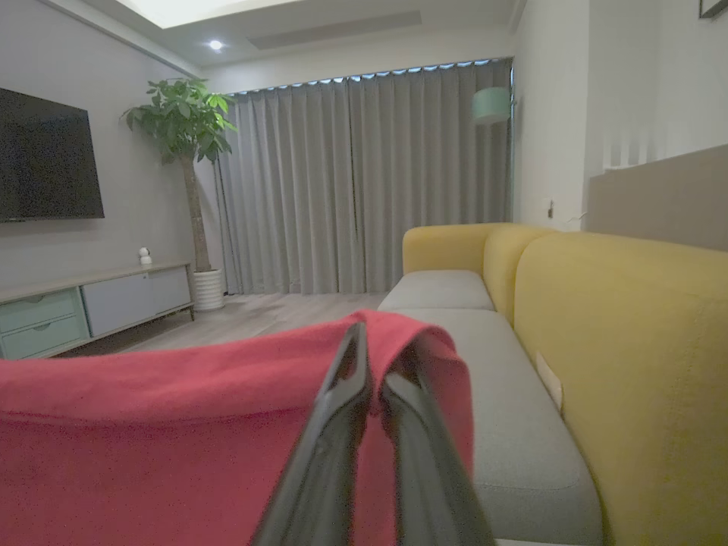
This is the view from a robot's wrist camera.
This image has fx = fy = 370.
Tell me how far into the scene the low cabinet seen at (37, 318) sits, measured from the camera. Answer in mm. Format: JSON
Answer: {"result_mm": 1929}
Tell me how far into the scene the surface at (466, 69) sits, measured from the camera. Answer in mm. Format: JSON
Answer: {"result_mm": 3535}
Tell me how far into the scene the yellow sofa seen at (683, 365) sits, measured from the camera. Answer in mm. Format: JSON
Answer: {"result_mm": 453}
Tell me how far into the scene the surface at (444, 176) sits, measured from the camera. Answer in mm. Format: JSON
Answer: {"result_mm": 3673}
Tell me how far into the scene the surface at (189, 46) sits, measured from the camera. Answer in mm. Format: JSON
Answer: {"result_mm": 3615}
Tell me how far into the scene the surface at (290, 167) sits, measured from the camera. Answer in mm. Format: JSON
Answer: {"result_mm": 3985}
